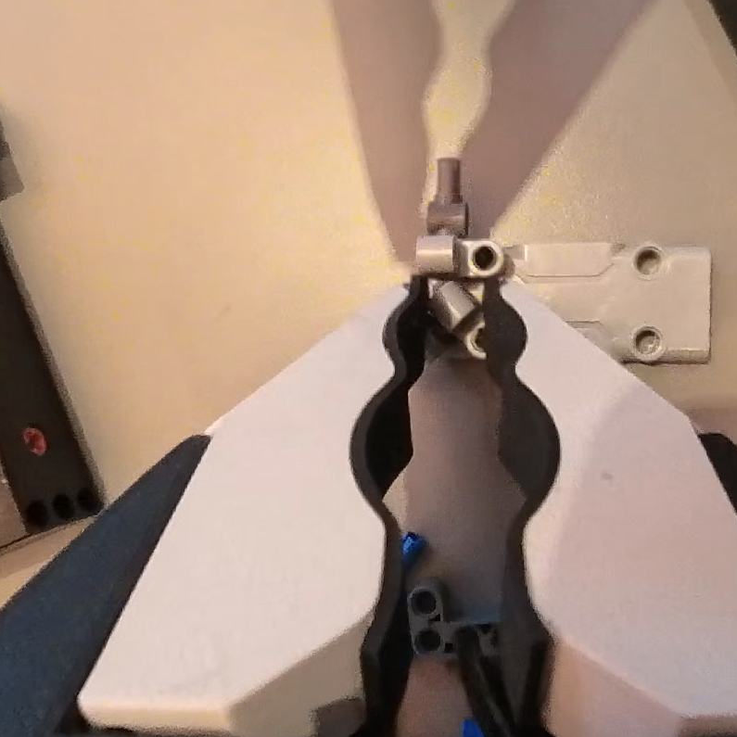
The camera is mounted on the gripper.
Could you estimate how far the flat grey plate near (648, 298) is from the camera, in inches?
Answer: 5.7 in
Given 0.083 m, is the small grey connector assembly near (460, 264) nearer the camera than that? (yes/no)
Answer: no
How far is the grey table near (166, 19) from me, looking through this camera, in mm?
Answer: 180 mm
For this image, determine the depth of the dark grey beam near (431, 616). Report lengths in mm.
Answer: 158 mm
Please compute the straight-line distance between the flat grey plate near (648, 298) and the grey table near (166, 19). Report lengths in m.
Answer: 0.127 m
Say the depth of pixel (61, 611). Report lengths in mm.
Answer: 77 mm
